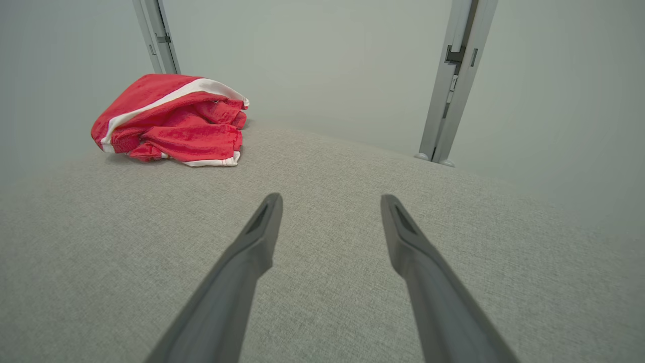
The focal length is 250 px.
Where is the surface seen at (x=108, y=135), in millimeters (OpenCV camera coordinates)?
(-303, -63, 344)

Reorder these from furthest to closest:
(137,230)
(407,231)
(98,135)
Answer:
(98,135) > (137,230) > (407,231)

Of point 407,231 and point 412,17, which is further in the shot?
point 412,17

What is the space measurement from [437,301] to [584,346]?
194 mm

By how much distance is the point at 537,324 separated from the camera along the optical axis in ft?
0.559

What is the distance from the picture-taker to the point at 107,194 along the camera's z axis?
1.004 ft

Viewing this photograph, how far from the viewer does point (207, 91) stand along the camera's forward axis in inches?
17.19

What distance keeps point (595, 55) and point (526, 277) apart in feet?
1.629

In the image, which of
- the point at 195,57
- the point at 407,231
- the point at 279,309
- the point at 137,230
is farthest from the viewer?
the point at 195,57

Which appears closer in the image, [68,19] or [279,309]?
[279,309]

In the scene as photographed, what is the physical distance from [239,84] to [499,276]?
35.78 inches

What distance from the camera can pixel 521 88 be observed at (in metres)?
0.502

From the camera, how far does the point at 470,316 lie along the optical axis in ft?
0.189

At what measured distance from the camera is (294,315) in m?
0.181

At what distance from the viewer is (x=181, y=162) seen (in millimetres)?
362

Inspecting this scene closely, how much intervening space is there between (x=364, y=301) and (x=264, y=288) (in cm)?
7.9

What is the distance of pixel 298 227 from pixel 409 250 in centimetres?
18.1

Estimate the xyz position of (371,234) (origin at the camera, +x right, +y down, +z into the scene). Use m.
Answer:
(0.048, 0.053, 0.242)

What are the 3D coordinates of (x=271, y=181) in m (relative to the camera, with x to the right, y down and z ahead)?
(-0.064, 0.002, 0.317)

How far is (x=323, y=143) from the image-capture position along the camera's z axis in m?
0.431

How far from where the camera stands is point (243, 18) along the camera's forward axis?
0.746 meters

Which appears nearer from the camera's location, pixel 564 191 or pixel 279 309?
pixel 279 309

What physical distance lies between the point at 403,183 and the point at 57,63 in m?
1.026
